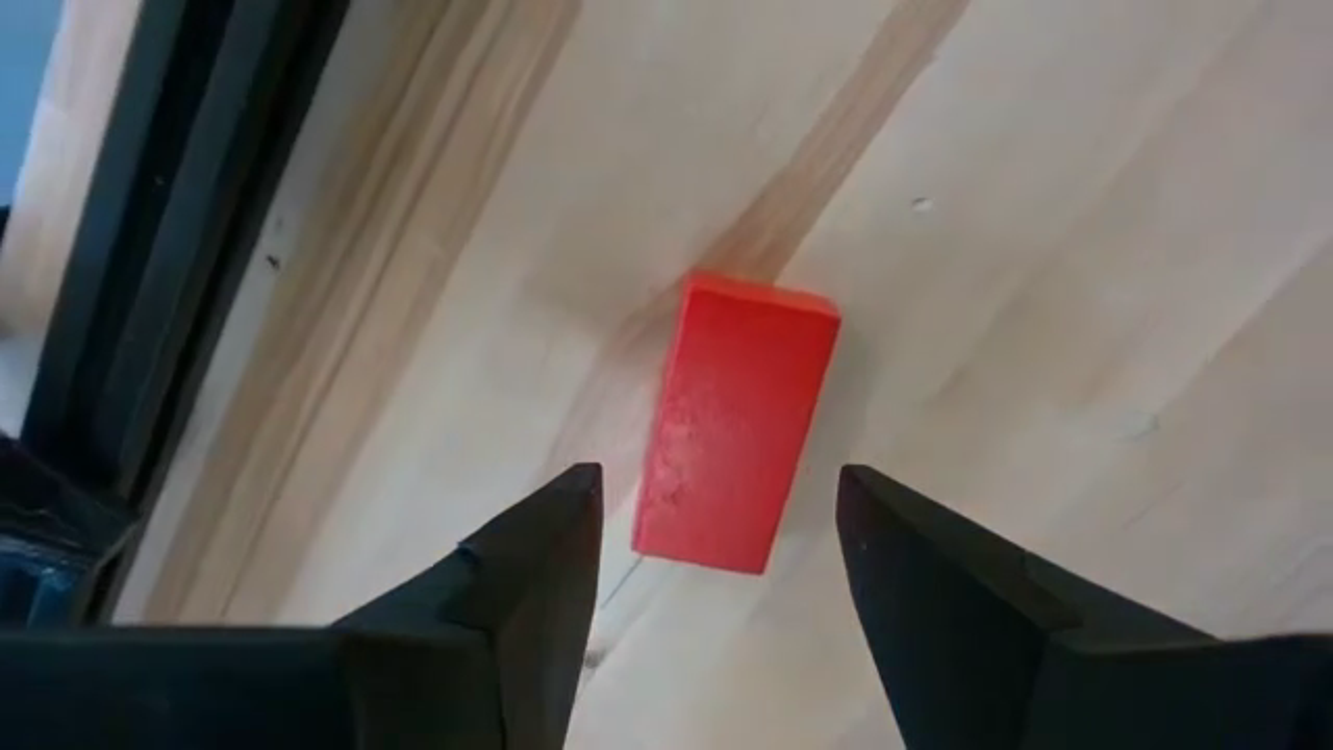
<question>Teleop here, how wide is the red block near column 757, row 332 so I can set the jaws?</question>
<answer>3 centimeters</answer>
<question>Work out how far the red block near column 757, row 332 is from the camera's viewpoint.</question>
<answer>13 centimeters</answer>
